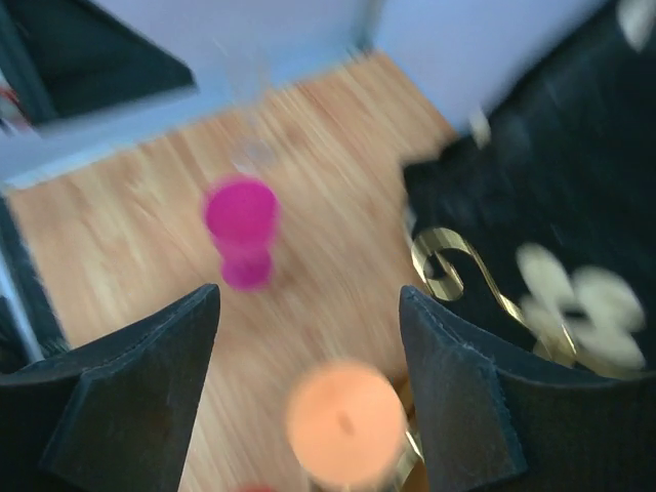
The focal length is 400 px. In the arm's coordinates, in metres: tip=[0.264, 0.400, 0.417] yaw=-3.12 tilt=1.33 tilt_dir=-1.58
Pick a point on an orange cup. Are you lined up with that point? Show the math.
Orange cup: at (346, 424)
Spot straight below the gripper: (277, 399)
Error right in the image ≈ 0.039 m
Error up in the image ≈ -0.039 m
Image right, in the arm's axes = (cos(yaw), sin(yaw)) = (cos(-3.12), sin(-3.12)) = (-1.000, -0.022)
Image up, in the arm's axes = (-sin(yaw), cos(yaw)) = (0.022, -1.000)
Move = error right · image right + error up · image up = 0.039 · (-1.000, -0.022) + (-0.039) · (0.022, -1.000) = (-0.040, 0.038) m
Goal = tip + move = (0.264, 0.400) + (-0.040, 0.038) = (0.224, 0.438) m
Distance to move = √((-0.040)² + 0.038²) = 0.055 m
Lined up (within 0.02 m)? 0.055 ≥ 0.02, so no
